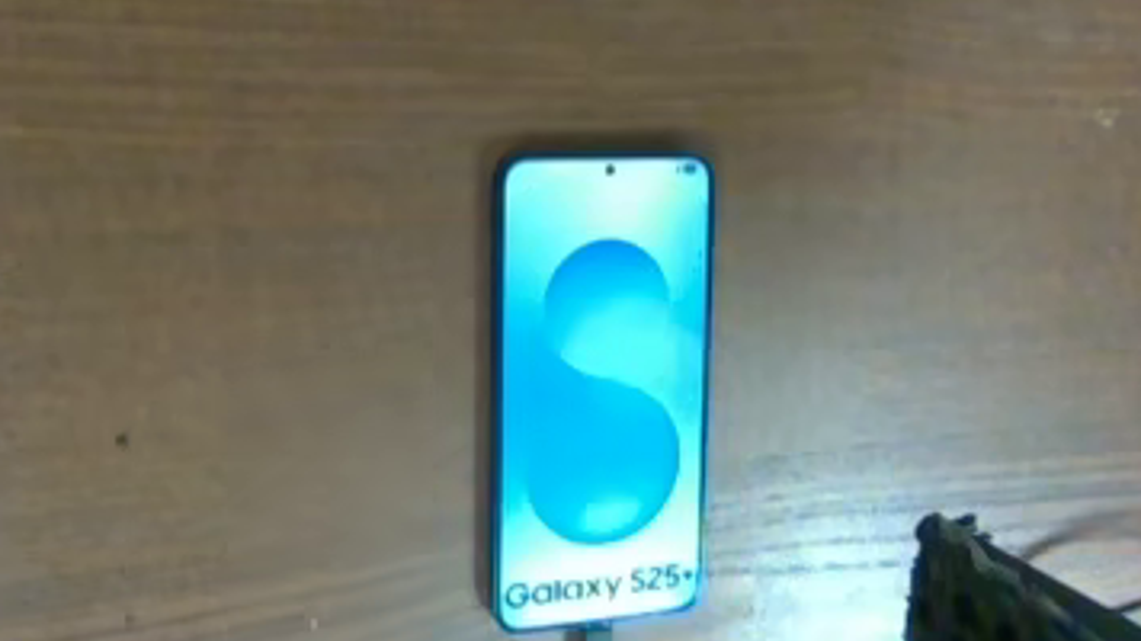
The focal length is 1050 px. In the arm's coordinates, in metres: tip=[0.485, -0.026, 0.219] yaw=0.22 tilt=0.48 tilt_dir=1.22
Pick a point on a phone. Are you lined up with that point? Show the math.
Phone: at (600, 213)
Where the gripper would land: (224, 283)
Gap right in the picture ~ 0.119 m
Gap up in the picture ~ 0.020 m
Picture right, in the arm's axes = (cos(yaw), sin(yaw)) = (cos(0.22), sin(0.22)) = (0.976, 0.218)
Picture up, in the arm's axes = (-sin(yaw), cos(yaw)) = (-0.218, 0.976)
Move = gap right * picture right + gap up * picture up = 0.119 * (0.976, 0.218) + 0.020 * (-0.218, 0.976) = (0.112, 0.045) m
Goal = tip + move = (0.485, -0.026) + (0.112, 0.045) = (0.597, 0.019) m
Length of the move = sqrt(0.112**2 + 0.045**2) = 0.121 m
Lined up (within 0.02 m)? 0.121 >= 0.02, so no
